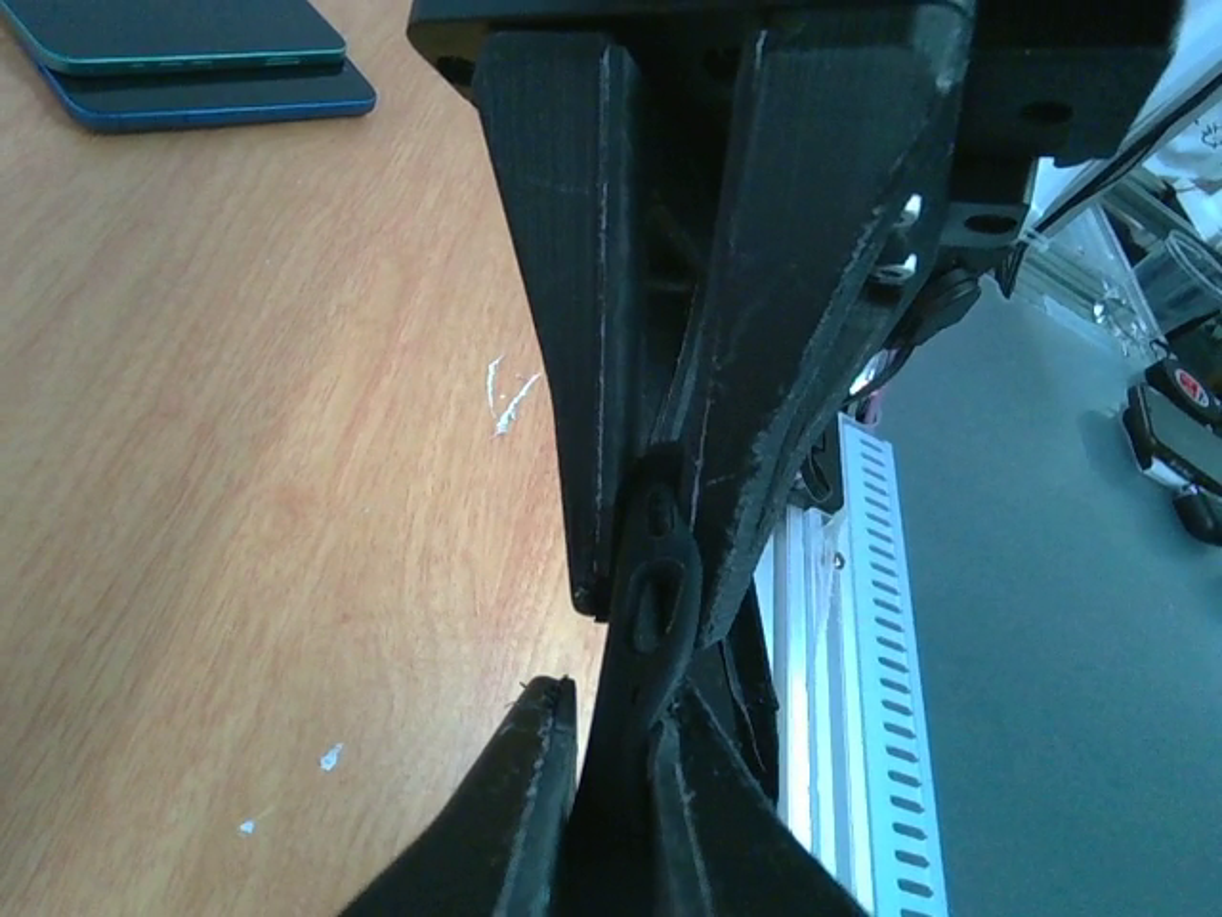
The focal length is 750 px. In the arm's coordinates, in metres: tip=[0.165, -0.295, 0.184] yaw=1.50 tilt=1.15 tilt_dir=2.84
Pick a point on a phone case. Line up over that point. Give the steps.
Phone case: pixel (650, 612)
Where the gripper would land: (610, 717)
Gap right in the picture ≈ 0.000 m
Gap up in the picture ≈ 0.009 m
Picture right, in the arm's axes = (cos(yaw), sin(yaw)) = (cos(1.50), sin(1.50)) = (0.071, 0.997)
Picture up, in the arm's axes = (-sin(yaw), cos(yaw)) = (-0.997, 0.071)
Move = gap right × picture right + gap up × picture up = 0.000 × (0.071, 0.997) + 0.009 × (-0.997, 0.071) = (-0.009, 0.001) m
New position = tip + move = (0.165, -0.295) + (-0.009, 0.001) = (0.156, -0.294) m
Length of the move = √((-0.009)² + 0.001²) = 0.009 m
Lined up to begin with (within 0.02 m)? 0.009 < 0.02, so yes
